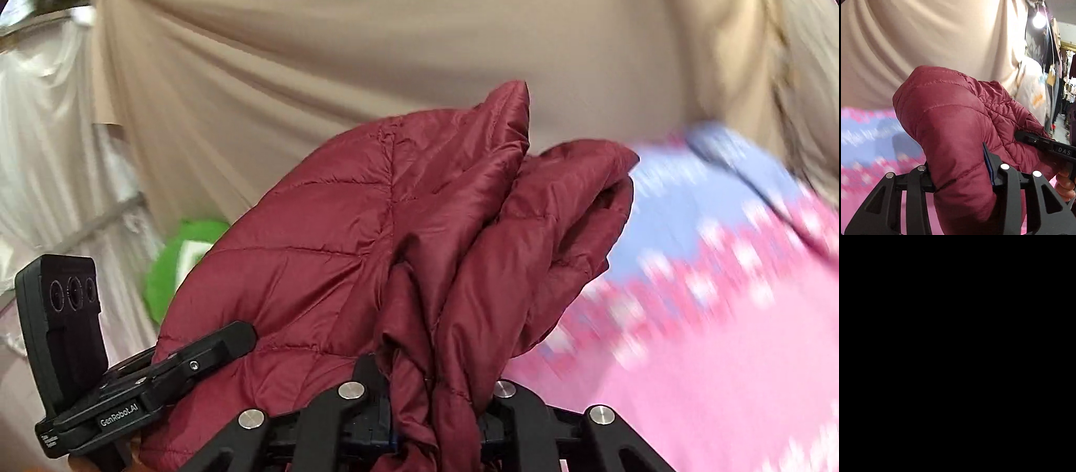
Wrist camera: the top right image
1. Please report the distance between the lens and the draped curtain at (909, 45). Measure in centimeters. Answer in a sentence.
The estimated depth of the draped curtain at (909, 45) from the camera is 34.8 centimeters.
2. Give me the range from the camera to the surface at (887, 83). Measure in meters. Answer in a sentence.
The distance from the camera to the surface at (887, 83) is 0.403 meters.
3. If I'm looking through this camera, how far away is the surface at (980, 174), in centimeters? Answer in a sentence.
In this image, the depth of the surface at (980, 174) is roughly 8.1 centimeters.
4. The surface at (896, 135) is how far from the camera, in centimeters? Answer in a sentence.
In this image, the depth of the surface at (896, 135) is roughly 39.3 centimeters.
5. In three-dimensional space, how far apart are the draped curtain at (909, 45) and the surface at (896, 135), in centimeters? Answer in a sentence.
The vector from the draped curtain at (909, 45) to the surface at (896, 135) has a length of 36.5 centimeters.
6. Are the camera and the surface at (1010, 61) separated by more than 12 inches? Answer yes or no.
yes
